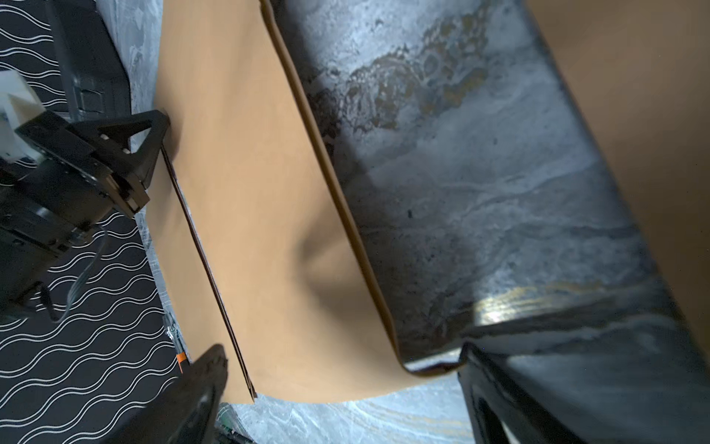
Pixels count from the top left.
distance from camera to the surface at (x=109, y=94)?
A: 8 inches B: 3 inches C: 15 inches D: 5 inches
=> C: 15 inches
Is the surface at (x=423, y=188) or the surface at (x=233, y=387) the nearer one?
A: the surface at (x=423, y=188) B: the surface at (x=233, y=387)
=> A: the surface at (x=423, y=188)
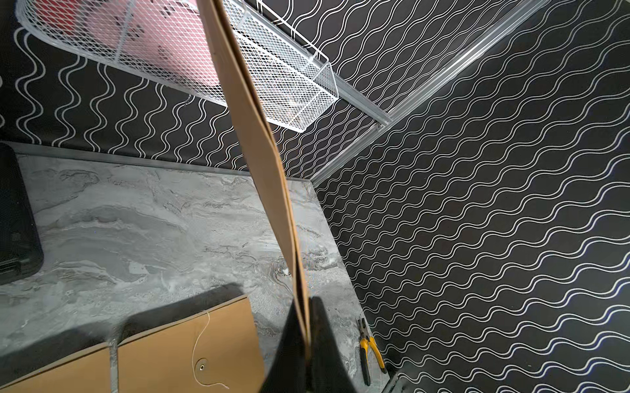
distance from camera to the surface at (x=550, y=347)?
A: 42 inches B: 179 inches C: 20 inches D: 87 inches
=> C: 20 inches
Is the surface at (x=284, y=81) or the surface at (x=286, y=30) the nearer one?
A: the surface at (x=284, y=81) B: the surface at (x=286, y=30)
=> A: the surface at (x=284, y=81)
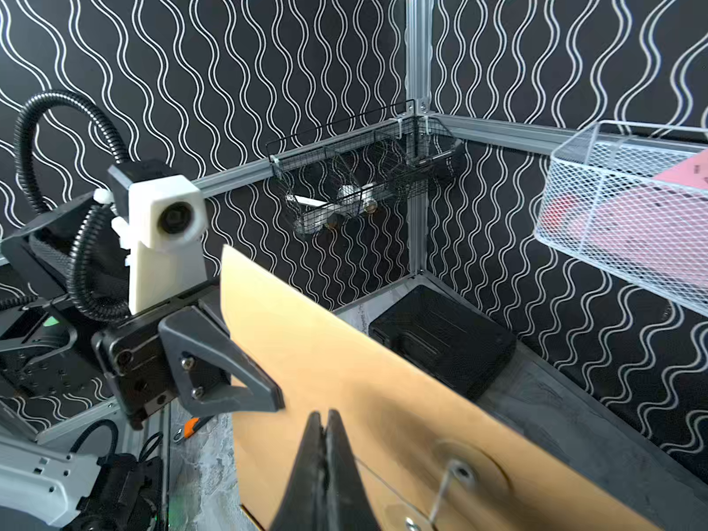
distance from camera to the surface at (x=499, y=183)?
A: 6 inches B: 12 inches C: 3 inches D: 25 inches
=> D: 25 inches
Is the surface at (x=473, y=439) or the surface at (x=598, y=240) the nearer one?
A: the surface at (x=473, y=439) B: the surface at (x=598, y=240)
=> A: the surface at (x=473, y=439)
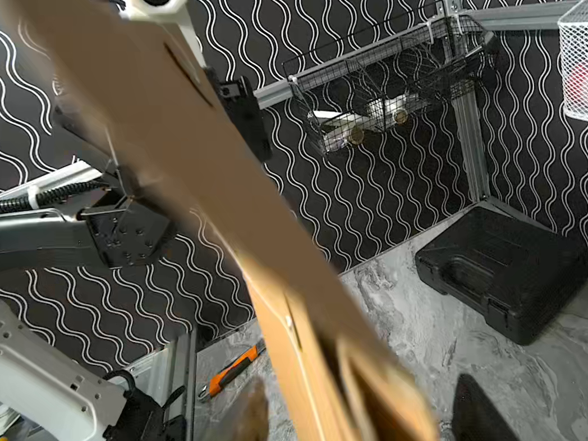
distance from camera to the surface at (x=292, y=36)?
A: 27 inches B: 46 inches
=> A: 27 inches
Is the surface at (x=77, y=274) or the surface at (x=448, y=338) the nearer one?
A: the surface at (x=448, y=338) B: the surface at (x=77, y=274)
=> A: the surface at (x=448, y=338)
